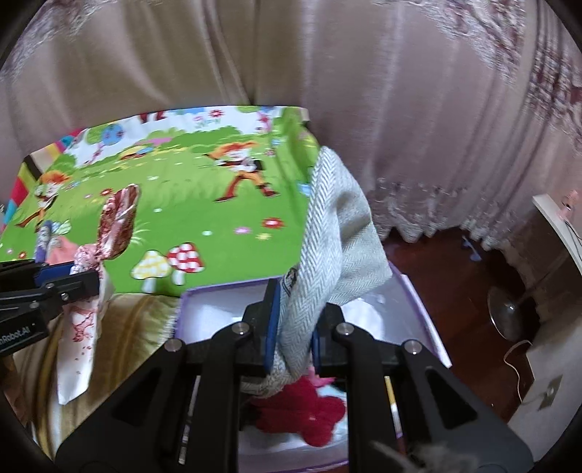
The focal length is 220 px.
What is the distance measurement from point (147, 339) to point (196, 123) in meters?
0.653

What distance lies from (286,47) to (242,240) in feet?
1.817

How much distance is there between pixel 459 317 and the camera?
88.5 cm

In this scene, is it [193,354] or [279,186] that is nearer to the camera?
[193,354]

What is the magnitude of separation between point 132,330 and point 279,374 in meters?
0.188

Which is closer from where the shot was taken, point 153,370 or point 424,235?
point 153,370

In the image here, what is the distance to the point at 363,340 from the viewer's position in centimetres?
6.7

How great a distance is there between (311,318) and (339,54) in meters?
0.671

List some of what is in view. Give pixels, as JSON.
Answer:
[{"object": "purple-rimmed storage box", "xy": [418, 295]}, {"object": "grey herringbone cap", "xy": [338, 232]}]

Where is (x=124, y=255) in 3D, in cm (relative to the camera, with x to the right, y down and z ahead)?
(-26.5, 4.7, 27.4)

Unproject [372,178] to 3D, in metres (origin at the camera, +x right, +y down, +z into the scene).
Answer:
(0.315, -0.191, 0.849)

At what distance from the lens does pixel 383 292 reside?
33.7cm

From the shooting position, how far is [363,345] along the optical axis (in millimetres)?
64

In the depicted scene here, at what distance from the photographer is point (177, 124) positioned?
606 millimetres

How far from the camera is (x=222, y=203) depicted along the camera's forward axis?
1.258ft

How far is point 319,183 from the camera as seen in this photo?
8.5cm

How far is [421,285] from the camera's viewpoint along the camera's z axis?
1.031 meters

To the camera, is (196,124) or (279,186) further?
(196,124)
